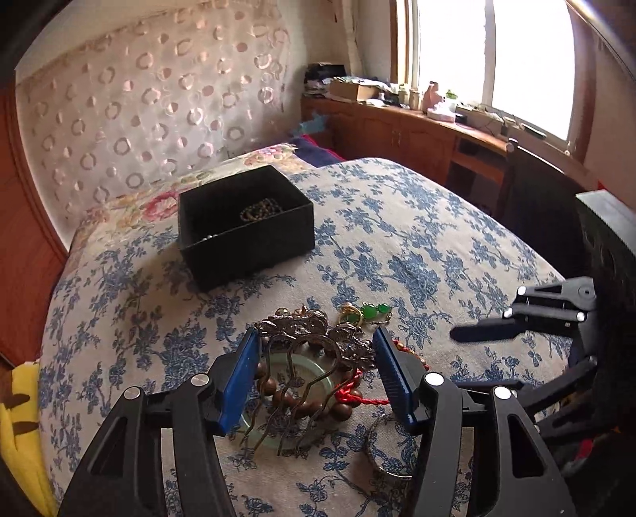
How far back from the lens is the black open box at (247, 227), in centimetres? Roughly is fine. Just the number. 20
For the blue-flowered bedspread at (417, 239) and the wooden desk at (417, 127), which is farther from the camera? wooden desk
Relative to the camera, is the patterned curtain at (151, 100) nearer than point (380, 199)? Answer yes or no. no
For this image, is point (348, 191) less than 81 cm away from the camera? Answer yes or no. yes
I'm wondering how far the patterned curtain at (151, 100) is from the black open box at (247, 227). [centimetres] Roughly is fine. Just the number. 198
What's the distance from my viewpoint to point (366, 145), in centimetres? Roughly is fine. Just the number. 156
